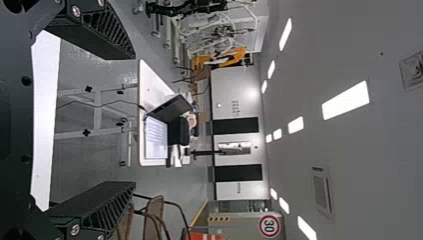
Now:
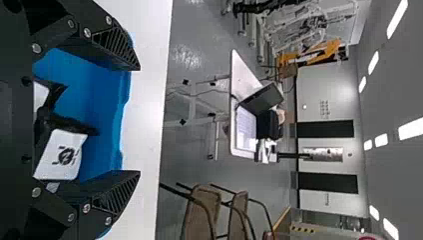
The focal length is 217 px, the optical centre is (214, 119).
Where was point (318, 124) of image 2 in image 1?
[230, 121]
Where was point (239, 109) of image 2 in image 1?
[148, 119]
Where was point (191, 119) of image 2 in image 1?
[96, 129]
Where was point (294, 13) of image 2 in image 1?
[207, 19]
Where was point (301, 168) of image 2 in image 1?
[217, 162]
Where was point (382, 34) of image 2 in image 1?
[276, 47]
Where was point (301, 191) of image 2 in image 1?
[217, 183]
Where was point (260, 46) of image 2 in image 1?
[175, 48]
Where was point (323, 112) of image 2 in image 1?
[234, 110]
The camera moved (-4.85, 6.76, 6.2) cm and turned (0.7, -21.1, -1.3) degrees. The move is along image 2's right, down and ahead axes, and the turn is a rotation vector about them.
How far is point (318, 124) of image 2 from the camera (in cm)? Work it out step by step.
In image 1: (230, 121)
Lens distortion: small
With the camera's turn undone = (230, 121) rotated by (-0.7, 21.1, 1.3) degrees = (317, 125)
Disparity in x = 317 - 318 = -1 px, too small to triangulate
Estimated depth: about 799.9 cm
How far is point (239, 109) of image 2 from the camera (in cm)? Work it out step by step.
In image 1: (148, 119)
Lens distortion: small
With the camera's turn undone = (148, 119) rotated by (-0.7, 21.1, 1.3) degrees = (230, 121)
Disparity in y = 121 - 109 = 12 px
Pixels from centre = 121 - 119 = 2 px
Depth = (focal length * move down - pixels from centre * move ahead) / disparity = (217 * 6.76 - 2 * 6.2) / 12 = (1466.92 - 12.4) / 12 = 1454.52 / 12 = 121.2 cm
